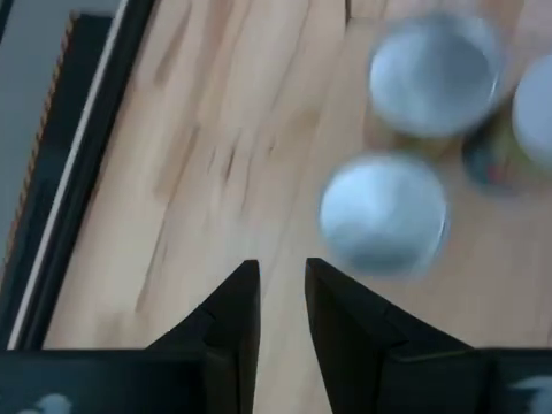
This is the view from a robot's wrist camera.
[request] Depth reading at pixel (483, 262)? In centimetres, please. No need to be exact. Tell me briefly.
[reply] Roughly 28 cm from the viewpoint.
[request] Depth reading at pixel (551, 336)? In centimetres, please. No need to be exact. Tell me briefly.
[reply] Roughly 30 cm from the viewpoint.
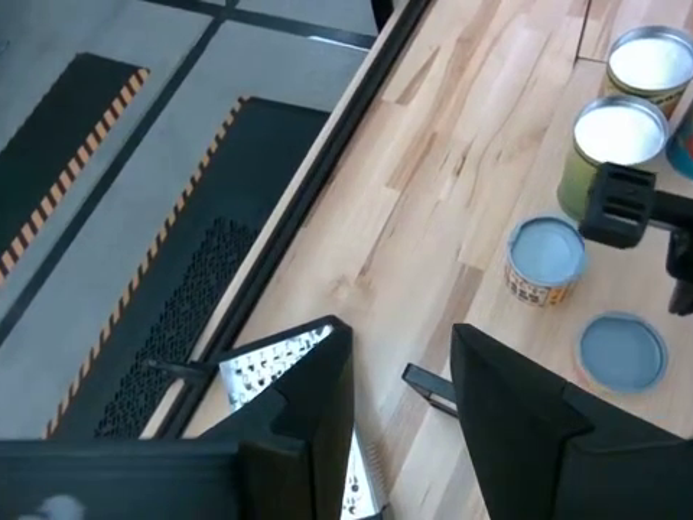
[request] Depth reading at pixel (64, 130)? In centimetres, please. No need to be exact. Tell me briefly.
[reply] Roughly 212 cm from the viewpoint.
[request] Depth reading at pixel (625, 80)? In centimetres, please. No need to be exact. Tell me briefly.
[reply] Roughly 38 cm from the viewpoint.
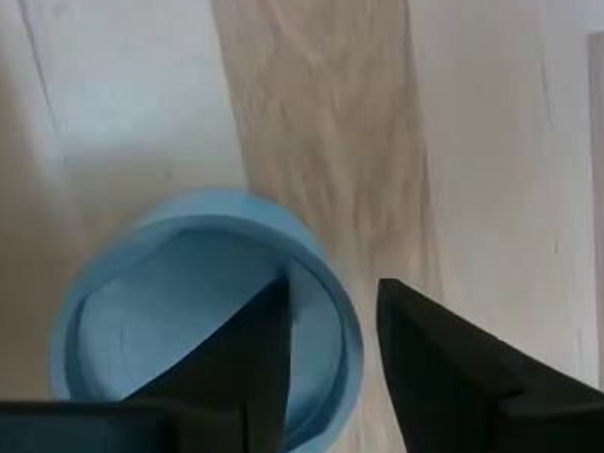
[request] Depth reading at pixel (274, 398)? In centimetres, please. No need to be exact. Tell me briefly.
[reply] Roughly 8 cm from the viewpoint.
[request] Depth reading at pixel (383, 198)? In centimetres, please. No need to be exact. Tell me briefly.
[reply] Roughly 13 cm from the viewpoint.
